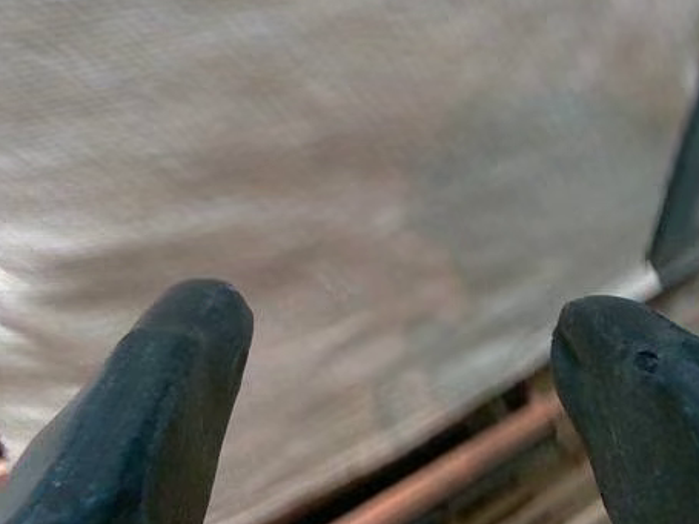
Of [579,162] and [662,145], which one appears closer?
[579,162]

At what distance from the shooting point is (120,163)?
0.161m

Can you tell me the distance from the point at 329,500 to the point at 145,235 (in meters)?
0.174

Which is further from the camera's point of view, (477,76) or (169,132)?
(477,76)

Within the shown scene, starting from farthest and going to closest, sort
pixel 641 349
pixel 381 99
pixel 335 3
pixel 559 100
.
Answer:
pixel 559 100
pixel 381 99
pixel 335 3
pixel 641 349

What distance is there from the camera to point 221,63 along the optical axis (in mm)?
163

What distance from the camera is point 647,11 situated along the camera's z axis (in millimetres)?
252

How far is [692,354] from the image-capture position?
0.235ft

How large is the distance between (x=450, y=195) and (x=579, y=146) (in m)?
0.076

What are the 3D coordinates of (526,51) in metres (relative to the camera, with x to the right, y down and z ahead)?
(0.065, -0.077, 0.222)

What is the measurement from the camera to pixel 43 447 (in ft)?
0.201

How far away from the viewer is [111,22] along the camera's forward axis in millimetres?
145

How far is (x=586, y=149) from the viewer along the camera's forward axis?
27.1 centimetres

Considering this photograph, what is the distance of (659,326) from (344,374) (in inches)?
6.89

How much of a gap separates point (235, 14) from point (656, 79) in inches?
8.27

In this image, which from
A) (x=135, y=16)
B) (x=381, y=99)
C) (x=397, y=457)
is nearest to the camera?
(x=135, y=16)

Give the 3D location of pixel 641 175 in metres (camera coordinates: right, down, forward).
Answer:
(0.150, -0.044, 0.311)

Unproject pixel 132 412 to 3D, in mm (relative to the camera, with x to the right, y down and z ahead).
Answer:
(-22, 15, 63)

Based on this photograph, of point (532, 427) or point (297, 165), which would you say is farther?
point (532, 427)

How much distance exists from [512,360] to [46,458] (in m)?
0.281

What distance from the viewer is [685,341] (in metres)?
0.075

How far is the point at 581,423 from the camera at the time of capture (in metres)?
0.095

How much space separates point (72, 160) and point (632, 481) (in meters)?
0.144
